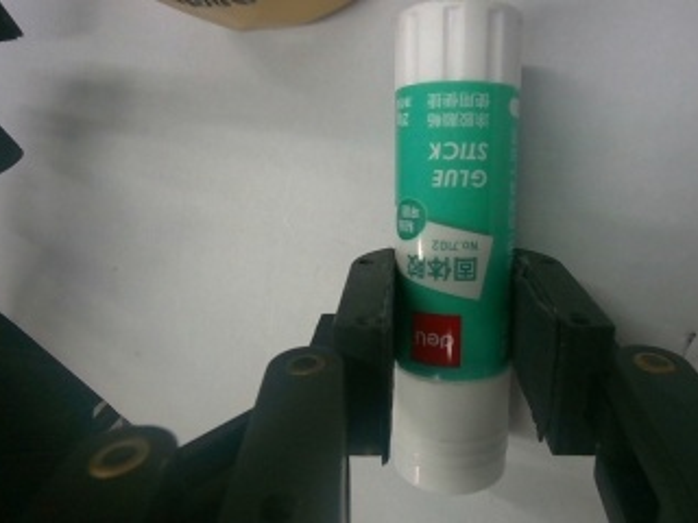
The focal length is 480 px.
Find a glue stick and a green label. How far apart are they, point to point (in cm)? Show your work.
Glue stick: pixel (459, 59), depth: about 7.2 cm
Green label: pixel (454, 114), depth: about 7.3 cm
Difference in the image plane: about 0.8 cm
Depth difference = 7.3 - 7.2 = 0.1 cm
Straight-line distance = sqrt(difference in the image plane^2 + depth difference^2) = sqrt(0.8^2 + 0.1^2) = 0.8 cm
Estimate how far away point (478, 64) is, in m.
0.07
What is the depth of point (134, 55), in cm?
19.0
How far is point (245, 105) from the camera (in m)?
0.16
